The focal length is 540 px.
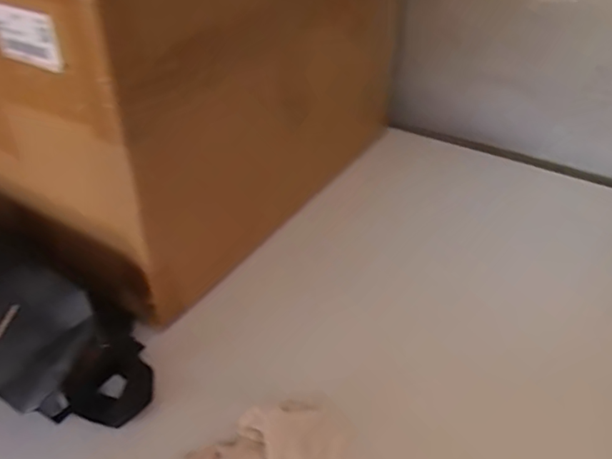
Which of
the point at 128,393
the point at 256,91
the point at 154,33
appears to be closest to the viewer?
the point at 154,33

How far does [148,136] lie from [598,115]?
615mm

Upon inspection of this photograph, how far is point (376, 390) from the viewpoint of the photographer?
565 millimetres

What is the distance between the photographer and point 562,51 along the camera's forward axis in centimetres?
74.7

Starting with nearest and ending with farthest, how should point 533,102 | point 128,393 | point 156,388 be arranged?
point 128,393, point 156,388, point 533,102

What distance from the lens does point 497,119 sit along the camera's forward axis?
79.3 cm

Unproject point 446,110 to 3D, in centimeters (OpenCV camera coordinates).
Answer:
(20.8, -17.8, 80.8)

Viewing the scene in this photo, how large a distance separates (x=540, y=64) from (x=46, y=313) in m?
0.70

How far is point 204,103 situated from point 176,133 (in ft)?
0.15

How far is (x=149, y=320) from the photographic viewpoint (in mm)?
542

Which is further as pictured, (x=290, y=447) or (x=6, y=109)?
(x=6, y=109)

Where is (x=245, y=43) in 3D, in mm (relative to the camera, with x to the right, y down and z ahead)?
(-63, -191, 541)

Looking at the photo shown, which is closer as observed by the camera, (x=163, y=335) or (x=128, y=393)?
(x=128, y=393)

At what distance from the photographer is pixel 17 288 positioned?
0.48 metres

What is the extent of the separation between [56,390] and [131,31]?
0.30 meters

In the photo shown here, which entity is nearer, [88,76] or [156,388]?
[88,76]

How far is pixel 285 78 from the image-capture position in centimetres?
62.4

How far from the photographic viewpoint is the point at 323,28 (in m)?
0.65

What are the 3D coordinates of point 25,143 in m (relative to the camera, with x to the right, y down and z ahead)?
(-0.306, -0.093, 0.562)

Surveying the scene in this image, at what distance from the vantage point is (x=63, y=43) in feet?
1.26

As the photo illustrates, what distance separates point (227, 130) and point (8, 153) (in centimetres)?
26.0

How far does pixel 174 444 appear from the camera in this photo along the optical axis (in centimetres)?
49.7

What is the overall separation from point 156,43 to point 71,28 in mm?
69
